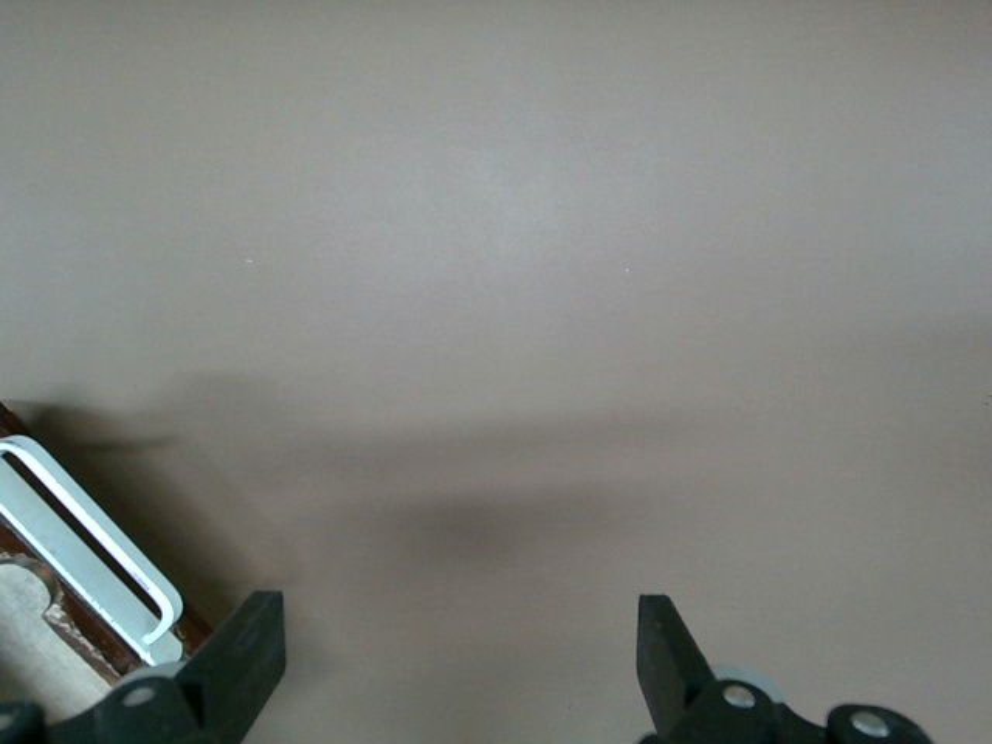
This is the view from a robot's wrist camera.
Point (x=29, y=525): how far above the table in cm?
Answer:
About 17.1cm.
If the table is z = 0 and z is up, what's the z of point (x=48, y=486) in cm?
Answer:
About 15.4cm.
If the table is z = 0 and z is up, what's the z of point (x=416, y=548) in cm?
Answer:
About 0.0cm.
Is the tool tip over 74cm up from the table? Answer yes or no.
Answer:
No.
